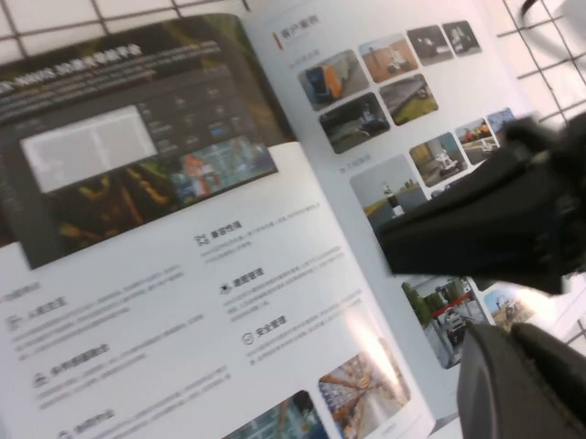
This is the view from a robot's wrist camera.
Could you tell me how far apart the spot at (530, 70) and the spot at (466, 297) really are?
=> ~22.8 cm
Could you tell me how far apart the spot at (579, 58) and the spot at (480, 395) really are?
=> ~49.1 cm
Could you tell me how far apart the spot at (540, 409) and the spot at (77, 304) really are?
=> ~24.0 cm
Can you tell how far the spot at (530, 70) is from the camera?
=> ~47.0 cm
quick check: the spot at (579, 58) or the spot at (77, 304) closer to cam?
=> the spot at (77, 304)
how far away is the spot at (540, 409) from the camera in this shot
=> ~7.9 cm
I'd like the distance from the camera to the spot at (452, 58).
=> ~41.1 cm
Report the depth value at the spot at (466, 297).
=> ~35.7 cm
